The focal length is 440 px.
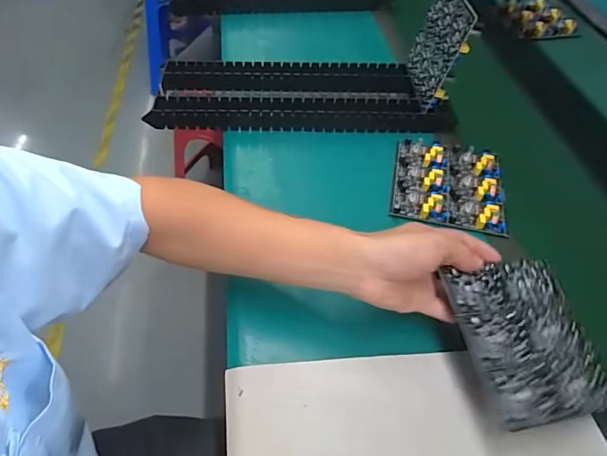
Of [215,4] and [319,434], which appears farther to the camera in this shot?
[215,4]

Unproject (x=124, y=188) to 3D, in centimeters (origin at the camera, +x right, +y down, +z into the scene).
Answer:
(-16.2, -3.5, 38.6)

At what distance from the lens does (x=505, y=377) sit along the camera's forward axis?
0.372 metres

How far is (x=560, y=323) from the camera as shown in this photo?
0.428m

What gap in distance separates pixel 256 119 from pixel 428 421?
43.3 cm

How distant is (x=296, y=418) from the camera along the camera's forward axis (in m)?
0.379

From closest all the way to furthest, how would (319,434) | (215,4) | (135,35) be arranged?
(319,434) < (215,4) < (135,35)

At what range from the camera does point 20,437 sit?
273 millimetres

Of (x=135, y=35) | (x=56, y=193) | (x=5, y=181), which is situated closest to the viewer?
(x=5, y=181)

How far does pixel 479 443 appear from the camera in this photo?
15.18 inches

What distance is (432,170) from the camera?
57.7cm

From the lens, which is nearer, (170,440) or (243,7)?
(170,440)

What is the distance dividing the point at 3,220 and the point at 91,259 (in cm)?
9.7

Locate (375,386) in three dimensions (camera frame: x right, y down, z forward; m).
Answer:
(0.063, 0.143, 0.403)

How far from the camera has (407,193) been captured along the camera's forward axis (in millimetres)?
558

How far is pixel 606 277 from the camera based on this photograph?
2.011 ft

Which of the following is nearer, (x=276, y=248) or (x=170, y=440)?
(x=276, y=248)

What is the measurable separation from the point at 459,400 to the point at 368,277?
0.144 metres

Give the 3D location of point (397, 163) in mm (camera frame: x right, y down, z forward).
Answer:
(121, -84, 597)

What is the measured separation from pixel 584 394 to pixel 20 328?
1.475ft

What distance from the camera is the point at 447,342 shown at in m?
0.437

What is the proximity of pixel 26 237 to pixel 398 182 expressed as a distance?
0.424 m

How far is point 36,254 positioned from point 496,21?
933mm
